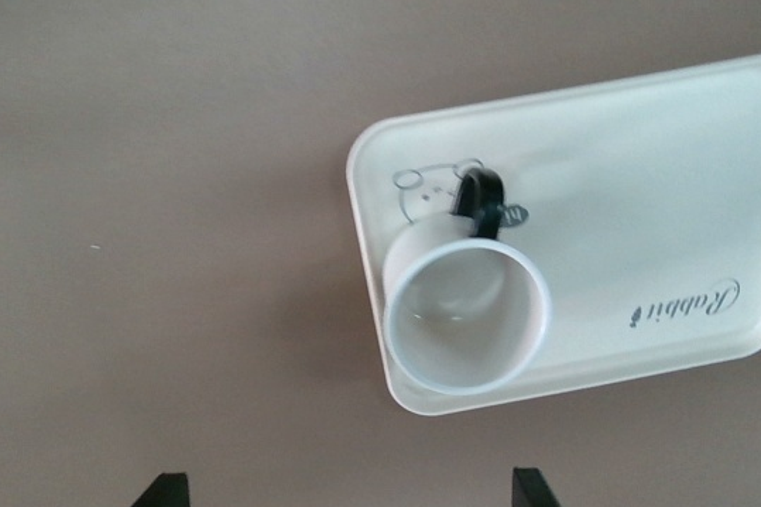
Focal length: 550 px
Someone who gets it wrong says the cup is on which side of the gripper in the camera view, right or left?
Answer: left
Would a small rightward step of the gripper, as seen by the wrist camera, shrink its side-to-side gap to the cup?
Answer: yes
